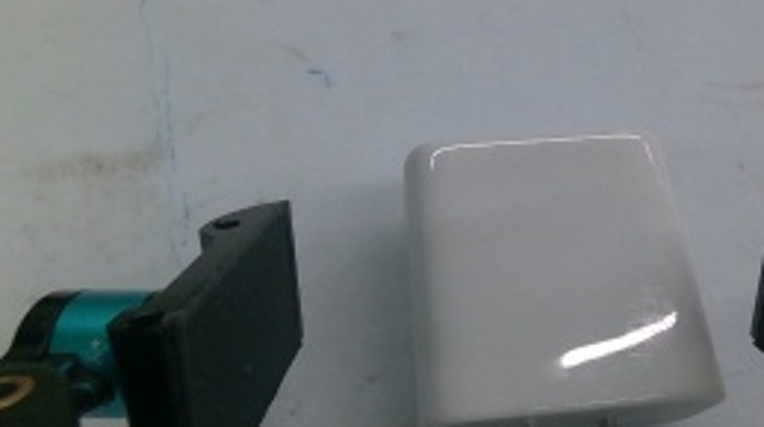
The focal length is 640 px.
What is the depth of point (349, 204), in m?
0.135
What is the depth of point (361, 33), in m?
0.156
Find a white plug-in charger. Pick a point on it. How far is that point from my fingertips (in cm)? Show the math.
Where the fingertips would meet: at (527, 278), depth ≈ 11.4 cm
White plug-in charger: at (556, 304), depth ≈ 9.8 cm
Ahead = object depth - fingertip depth = 9.8 - 11.4 = -1.6 cm
Right of the fingertips ≈ 0.3 cm
Down from the fingertips ≈ 0.3 cm
Total distance = √(ahead² + right² + down²) = √((-1.6)² + 0.3² + 0.3²) = 1.7 cm
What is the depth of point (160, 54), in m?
0.151
